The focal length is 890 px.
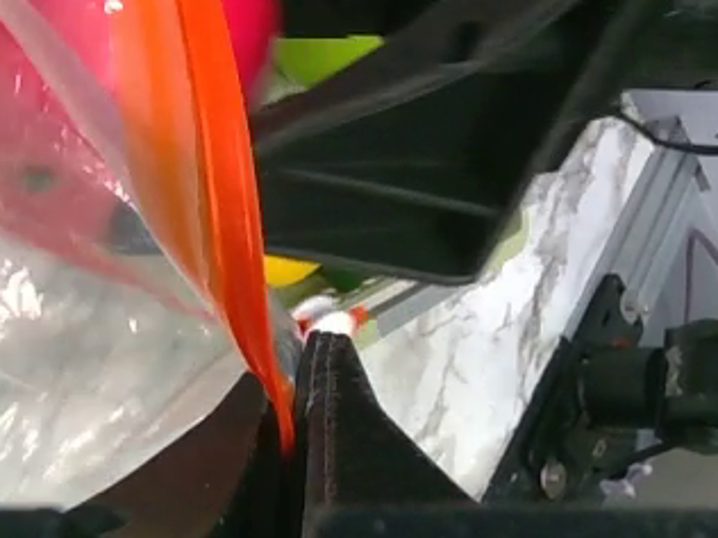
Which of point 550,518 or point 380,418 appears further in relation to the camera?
point 380,418

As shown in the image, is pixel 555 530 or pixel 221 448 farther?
pixel 221 448

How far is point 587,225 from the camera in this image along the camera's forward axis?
0.74m

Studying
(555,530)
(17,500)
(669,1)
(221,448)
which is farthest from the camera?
(17,500)

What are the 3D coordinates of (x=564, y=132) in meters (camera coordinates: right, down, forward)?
(0.041, -0.027, 0.177)

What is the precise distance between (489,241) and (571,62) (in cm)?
4.9

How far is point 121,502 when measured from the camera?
0.08 meters

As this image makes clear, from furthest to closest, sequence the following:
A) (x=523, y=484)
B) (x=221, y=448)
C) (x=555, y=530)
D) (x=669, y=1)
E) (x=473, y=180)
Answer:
(x=523, y=484), (x=473, y=180), (x=669, y=1), (x=221, y=448), (x=555, y=530)

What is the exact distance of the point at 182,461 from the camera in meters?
0.09

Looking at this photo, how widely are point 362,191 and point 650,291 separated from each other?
2.191 ft

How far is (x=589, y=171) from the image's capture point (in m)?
0.75

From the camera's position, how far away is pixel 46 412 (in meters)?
0.38

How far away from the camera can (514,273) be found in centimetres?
65.6

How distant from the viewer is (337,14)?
245 millimetres

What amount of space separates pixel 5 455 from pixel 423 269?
0.808 feet

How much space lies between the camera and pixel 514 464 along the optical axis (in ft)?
2.09

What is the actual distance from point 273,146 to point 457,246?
0.05 metres

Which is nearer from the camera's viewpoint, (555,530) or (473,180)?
(555,530)

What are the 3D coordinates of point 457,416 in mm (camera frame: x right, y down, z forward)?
(65, 98, 596)

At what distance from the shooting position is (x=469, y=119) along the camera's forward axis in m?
0.18

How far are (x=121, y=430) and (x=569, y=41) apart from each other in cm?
30.4

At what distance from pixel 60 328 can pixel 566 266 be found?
0.44 m

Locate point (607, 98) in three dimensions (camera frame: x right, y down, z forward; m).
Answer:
(0.048, -0.033, 0.172)
